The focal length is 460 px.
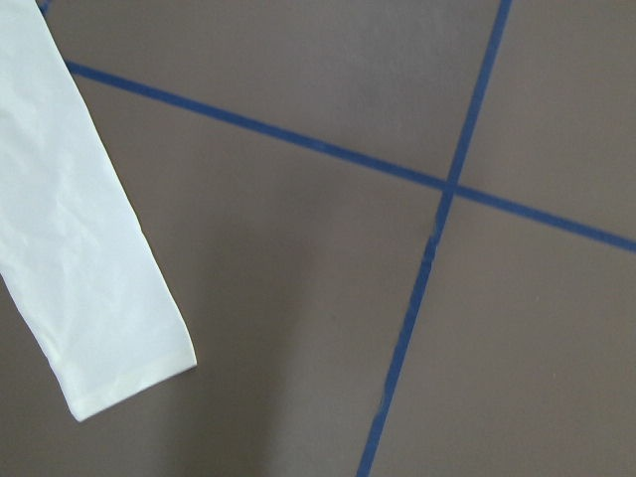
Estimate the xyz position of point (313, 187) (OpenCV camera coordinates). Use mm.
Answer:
(-5, -43, 401)

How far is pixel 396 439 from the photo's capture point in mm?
383

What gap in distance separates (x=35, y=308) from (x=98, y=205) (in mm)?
103

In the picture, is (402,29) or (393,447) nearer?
(393,447)

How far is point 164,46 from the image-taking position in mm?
412

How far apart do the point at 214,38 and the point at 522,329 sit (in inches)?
14.59

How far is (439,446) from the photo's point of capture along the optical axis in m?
0.38

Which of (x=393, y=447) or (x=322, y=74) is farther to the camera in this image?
(x=322, y=74)

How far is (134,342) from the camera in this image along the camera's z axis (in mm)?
389

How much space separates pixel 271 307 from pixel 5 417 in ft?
0.80

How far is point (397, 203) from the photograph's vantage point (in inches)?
15.70

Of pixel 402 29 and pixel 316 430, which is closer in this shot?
pixel 316 430

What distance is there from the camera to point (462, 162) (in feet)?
1.32

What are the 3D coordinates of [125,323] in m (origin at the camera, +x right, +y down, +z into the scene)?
(-0.165, 0.074, 0.391)

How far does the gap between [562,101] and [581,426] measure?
279mm

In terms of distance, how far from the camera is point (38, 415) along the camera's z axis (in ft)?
1.27

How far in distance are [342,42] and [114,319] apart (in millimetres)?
313

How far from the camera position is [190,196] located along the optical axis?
0.40 meters

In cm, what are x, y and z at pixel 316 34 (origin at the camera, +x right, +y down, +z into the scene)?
(-0.2, -18.1, 41.1)

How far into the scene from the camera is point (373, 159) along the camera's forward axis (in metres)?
0.40

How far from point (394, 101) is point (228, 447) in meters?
0.33
